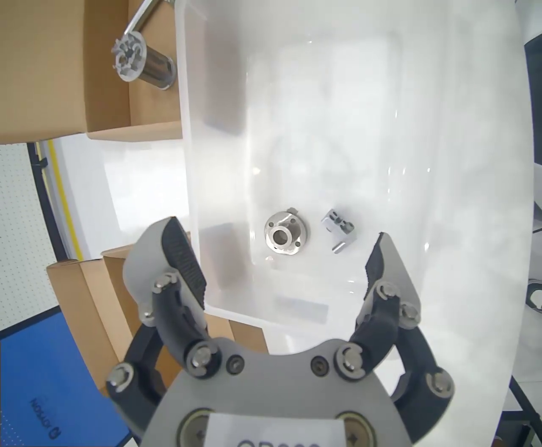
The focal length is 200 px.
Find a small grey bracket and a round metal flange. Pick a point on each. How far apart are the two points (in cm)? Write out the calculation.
Small grey bracket: at (341, 228), depth ≈ 22.8 cm
Round metal flange: at (285, 232), depth ≈ 24.7 cm
Gap across the image ≈ 6.2 cm
Depth gap = 24.7 − 22.8 = 1.9 cm
Total distance = √(gap across the image² + depth gap²) = √(6.2² + 1.9²) = 6.5 cm
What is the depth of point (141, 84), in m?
0.281
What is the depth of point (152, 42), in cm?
25.8
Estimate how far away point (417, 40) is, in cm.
17.0
